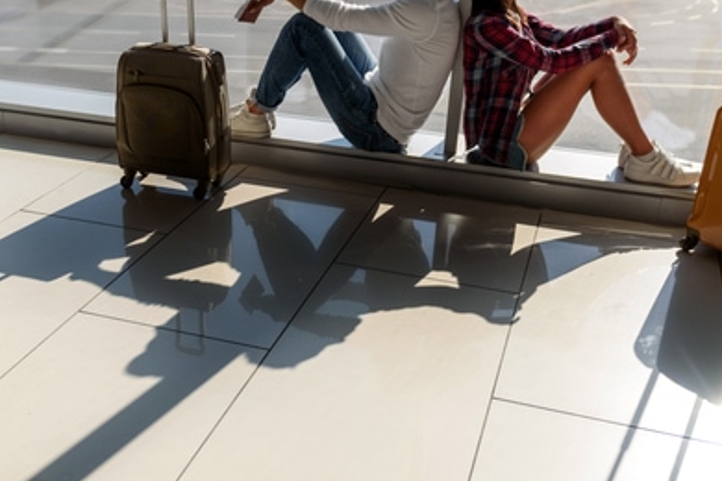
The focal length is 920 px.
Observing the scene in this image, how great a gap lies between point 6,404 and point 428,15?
5.73 feet

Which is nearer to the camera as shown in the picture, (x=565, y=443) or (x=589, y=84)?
(x=565, y=443)

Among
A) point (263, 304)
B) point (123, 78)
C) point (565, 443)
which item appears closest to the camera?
point (565, 443)

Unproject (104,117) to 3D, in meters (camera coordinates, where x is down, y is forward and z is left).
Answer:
(-0.48, 3.50, 0.99)

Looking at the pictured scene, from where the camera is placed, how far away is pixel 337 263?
273 centimetres

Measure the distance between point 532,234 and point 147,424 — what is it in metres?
1.50

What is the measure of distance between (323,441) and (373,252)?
962 millimetres

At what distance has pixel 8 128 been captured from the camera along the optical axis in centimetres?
363

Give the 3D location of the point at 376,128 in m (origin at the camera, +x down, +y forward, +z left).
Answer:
(-0.38, 3.19, -0.05)

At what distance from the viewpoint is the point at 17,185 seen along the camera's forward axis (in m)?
3.16

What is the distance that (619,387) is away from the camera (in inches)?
86.5

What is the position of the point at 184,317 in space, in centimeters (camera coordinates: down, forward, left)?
(20, 239, 47)

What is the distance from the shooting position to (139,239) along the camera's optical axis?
9.24ft

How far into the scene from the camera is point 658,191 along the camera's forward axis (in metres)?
3.05

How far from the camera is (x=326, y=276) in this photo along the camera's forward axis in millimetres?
2657

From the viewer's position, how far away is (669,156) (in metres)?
3.06

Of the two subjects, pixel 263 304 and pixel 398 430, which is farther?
pixel 263 304

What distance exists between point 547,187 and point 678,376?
1028 millimetres

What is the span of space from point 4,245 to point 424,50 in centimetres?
146

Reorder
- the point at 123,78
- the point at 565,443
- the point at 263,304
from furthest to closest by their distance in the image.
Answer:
the point at 123,78, the point at 263,304, the point at 565,443

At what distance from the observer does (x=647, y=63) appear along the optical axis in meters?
3.14

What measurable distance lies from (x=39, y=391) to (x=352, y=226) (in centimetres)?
124

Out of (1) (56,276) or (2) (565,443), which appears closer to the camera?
(2) (565,443)
